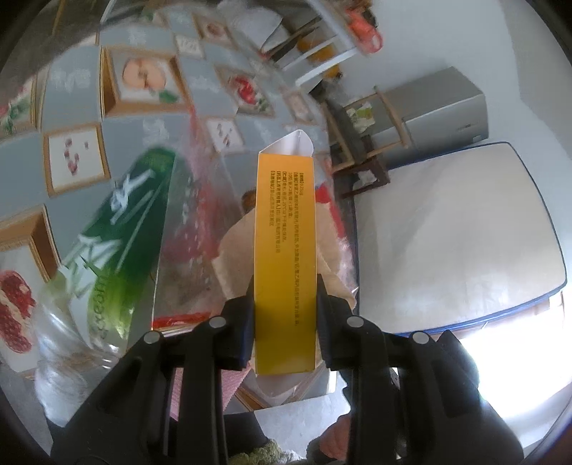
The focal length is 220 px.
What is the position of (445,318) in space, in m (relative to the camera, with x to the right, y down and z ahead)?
(1.084, 0.624, 1.115)

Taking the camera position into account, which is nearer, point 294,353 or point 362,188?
point 294,353

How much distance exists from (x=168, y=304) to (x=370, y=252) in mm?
1709

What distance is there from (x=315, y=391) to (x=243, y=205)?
0.297m

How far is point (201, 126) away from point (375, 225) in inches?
67.91

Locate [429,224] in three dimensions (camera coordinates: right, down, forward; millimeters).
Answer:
(1110, -22, 1453)

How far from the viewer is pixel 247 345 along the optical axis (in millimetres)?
76

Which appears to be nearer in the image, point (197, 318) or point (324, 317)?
point (324, 317)

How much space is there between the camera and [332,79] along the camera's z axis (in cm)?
160.4

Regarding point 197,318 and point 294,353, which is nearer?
point 294,353

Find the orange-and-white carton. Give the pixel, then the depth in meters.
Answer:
[285,258], 0.104 meters

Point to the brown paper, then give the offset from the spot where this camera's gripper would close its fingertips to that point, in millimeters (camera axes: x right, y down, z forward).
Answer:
[232,258], offset (-34, -15, 5)

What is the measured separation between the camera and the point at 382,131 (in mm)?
1685

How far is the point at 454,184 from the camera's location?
1.429 m

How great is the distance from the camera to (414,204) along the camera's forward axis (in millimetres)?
1603

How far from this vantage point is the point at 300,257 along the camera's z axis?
10.5 centimetres

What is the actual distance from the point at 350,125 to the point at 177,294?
4.534 ft

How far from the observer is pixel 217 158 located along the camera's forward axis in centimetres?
26.3

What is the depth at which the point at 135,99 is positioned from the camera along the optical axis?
0.176 m
